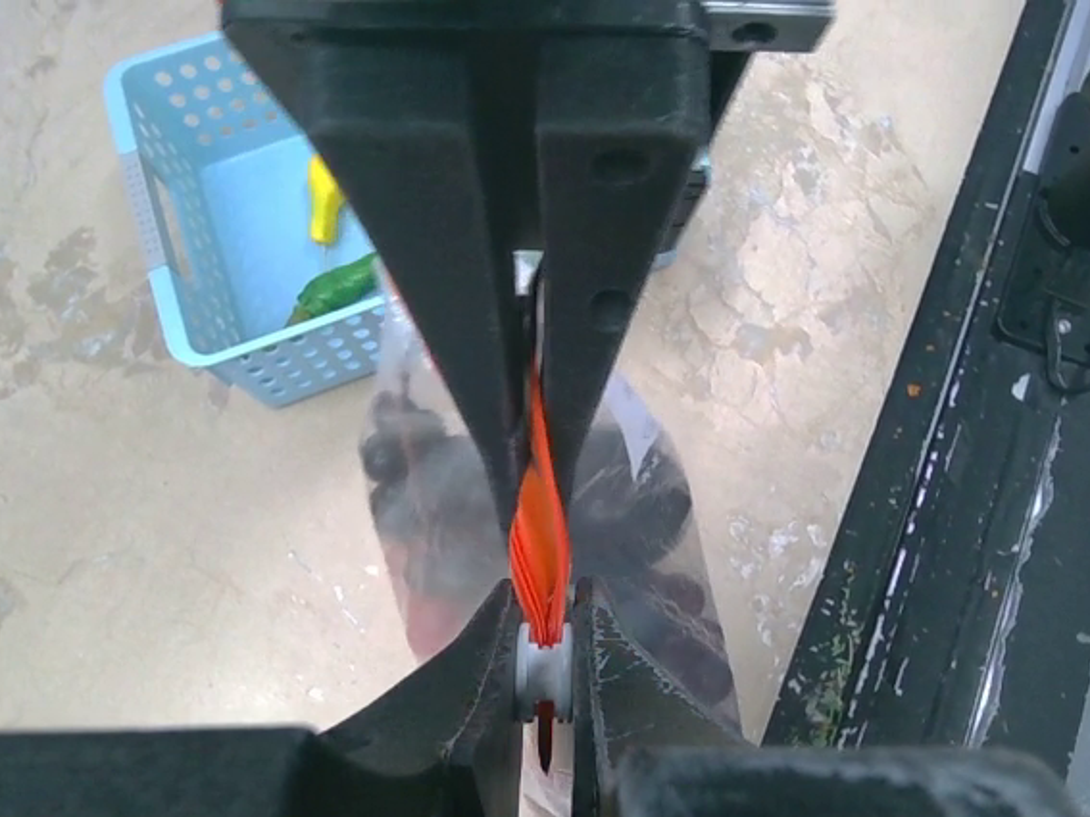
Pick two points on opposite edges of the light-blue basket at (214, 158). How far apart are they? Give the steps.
Physical size ≈ 21.6 cm
Edges: (201, 38), (296, 399)
Size in pixels = √((296 − 201)² + (399 − 38)²) = 373 px
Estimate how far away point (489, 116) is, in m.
0.107
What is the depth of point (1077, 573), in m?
0.406
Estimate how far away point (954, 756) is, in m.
0.035
